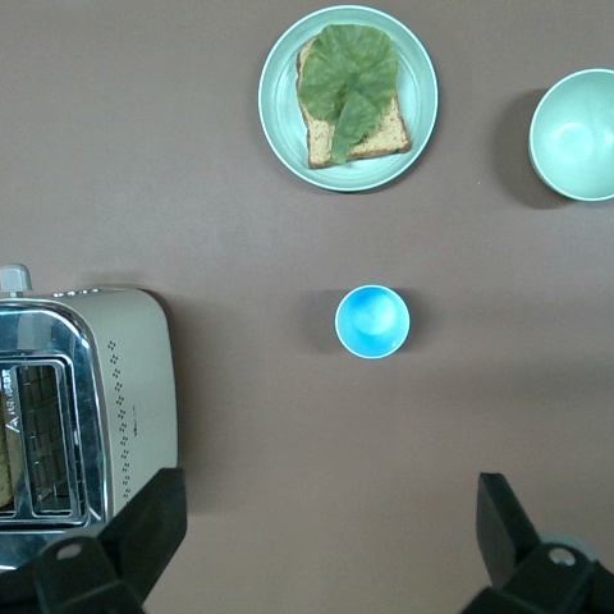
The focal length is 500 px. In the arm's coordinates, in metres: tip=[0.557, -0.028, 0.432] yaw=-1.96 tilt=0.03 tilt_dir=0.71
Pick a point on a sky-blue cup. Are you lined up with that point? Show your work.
Sky-blue cup: at (372, 320)
Going straight down, the gripper lands at: (363, 341)
Error right in the picture: about 0.011 m
Error up in the picture: about 0.021 m
Picture right, in the arm's axes = (cos(yaw), sin(yaw)) = (cos(-1.96), sin(-1.96)) = (-0.379, -0.925)
Picture up, in the arm's axes = (-sin(yaw), cos(yaw)) = (0.925, -0.379)
Move = error right * picture right + error up * picture up = 0.011 * (-0.379, -0.925) + 0.021 * (0.925, -0.379) = (0.015, -0.018) m
Target = tip + move = (0.557, -0.028) + (0.015, -0.018) = (0.572, -0.046) m
Distance to move = sqrt(0.015^2 + (-0.018)^2) = 0.023 m
Lined up (within 0.02 m)? 0.023 >= 0.02, so no
